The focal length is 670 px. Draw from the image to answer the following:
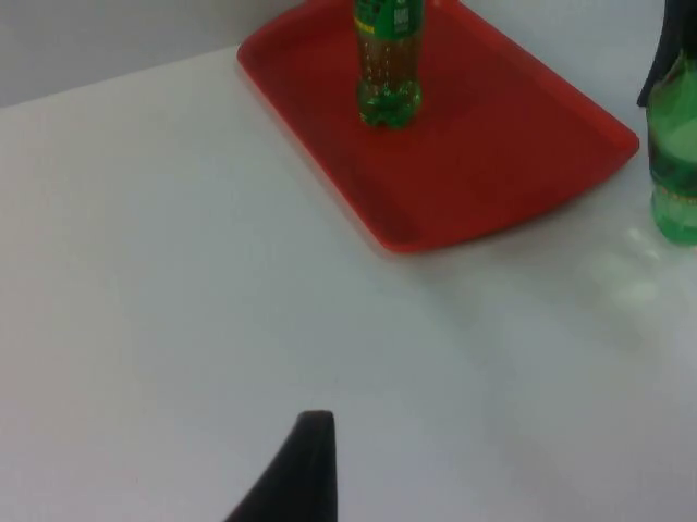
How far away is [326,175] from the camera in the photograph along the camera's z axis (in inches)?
23.45

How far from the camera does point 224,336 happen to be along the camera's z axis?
1.602ft

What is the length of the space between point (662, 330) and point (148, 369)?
364 millimetres

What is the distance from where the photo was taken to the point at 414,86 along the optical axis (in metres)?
0.617

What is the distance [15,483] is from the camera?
42.3 cm

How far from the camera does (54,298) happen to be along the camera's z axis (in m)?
0.519

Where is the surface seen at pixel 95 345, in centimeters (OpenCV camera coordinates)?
(-18.7, 5.3, 48.9)

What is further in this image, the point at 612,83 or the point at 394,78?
the point at 612,83

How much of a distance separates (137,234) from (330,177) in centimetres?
16.8

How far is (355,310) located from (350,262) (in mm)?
48

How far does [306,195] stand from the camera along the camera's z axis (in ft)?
1.908

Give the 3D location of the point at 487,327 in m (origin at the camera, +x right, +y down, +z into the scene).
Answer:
(0.097, 0.040, 0.483)

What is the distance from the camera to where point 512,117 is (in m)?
0.633

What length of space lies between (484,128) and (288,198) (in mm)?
197

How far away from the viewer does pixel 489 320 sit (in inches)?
19.21

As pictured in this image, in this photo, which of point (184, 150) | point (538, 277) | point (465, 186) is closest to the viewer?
point (538, 277)

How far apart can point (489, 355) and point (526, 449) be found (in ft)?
0.237

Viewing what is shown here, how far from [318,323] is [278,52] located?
1.173ft

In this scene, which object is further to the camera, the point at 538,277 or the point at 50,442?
the point at 538,277

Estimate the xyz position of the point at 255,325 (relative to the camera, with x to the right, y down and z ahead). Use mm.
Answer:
(-72, 39, 494)

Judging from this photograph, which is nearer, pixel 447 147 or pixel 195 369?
pixel 195 369

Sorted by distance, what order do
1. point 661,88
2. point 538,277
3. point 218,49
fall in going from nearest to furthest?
point 661,88 → point 538,277 → point 218,49

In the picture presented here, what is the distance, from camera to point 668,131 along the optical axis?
0.399 m
